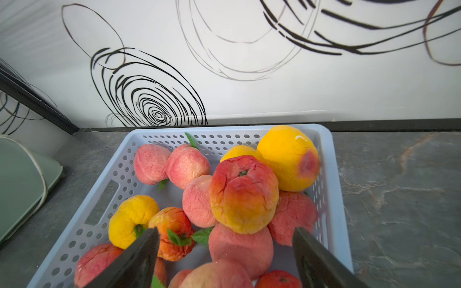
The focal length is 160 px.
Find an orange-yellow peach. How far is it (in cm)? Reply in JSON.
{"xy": [244, 188], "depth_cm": 13.8}
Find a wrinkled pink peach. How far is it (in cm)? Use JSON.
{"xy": [152, 155], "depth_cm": 28.3}
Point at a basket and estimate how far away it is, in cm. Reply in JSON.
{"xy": [77, 242], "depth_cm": 23.4}
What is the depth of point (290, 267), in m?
0.19
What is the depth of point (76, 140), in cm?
54.9
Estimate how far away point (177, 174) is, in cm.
24.9
